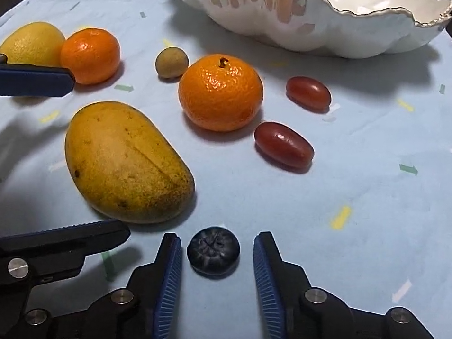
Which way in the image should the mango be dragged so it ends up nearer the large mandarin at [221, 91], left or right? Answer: Right.
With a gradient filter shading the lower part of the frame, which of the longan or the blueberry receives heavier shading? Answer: The blueberry.
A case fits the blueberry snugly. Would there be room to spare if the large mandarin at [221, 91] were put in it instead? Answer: No.
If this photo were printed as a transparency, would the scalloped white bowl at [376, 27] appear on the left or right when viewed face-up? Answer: Right.
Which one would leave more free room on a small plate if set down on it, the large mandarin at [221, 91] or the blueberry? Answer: The blueberry.
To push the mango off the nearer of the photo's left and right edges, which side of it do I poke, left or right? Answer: Right.
